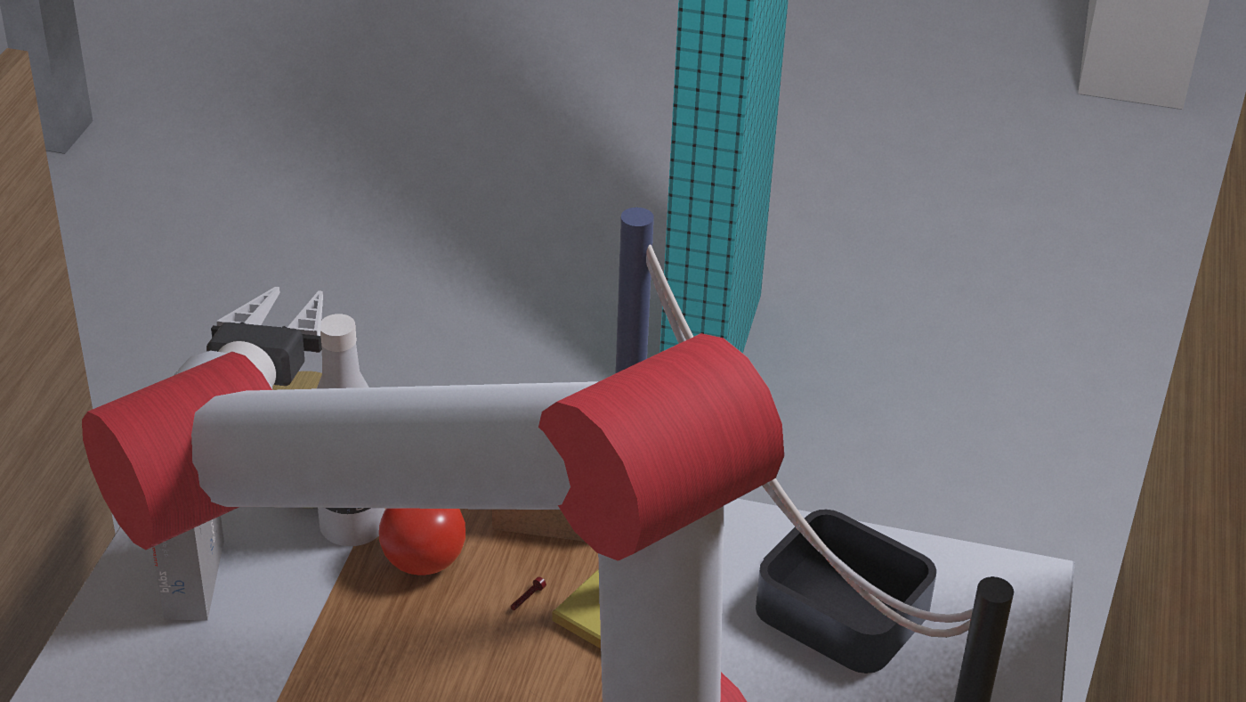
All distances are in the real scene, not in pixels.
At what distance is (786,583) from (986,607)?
1.123 ft

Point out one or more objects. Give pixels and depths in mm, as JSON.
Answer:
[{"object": "bolt", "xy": [536, 586], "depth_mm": 1755}]

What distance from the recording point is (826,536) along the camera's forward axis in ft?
5.899

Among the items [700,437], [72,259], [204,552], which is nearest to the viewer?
[700,437]

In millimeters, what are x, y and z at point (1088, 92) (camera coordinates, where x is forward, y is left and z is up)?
(4021, -940, 523)

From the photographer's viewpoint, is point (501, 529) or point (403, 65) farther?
point (403, 65)

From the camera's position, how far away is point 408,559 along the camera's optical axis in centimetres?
173.5

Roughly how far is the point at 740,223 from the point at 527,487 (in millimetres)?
1801

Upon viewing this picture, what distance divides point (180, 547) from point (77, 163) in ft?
7.308

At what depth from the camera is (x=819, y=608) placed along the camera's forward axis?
169.1 centimetres

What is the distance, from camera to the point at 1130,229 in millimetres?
3669

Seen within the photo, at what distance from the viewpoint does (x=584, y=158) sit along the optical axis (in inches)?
149.56

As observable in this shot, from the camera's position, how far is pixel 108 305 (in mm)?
3403

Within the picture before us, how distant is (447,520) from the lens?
1739 millimetres

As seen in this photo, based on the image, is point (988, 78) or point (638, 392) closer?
point (638, 392)

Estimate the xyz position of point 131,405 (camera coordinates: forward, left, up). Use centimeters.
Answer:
(136.5, 33.7, -3.8)

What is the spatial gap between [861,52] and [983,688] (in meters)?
2.782

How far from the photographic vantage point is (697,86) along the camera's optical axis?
2.817 meters
